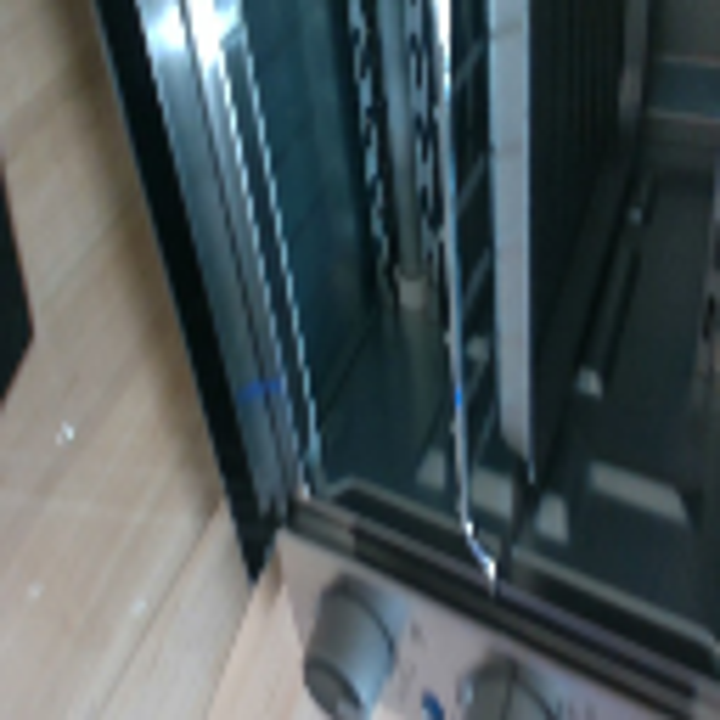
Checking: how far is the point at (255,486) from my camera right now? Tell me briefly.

Looks like 0.246 m.

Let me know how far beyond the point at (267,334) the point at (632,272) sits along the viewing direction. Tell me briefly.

0.068 m.

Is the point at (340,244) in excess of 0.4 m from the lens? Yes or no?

no

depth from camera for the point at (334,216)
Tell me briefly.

0.273 m.

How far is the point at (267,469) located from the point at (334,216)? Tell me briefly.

Around 0.079 m, point to point.

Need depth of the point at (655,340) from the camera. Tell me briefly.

Estimated at 0.279 m.

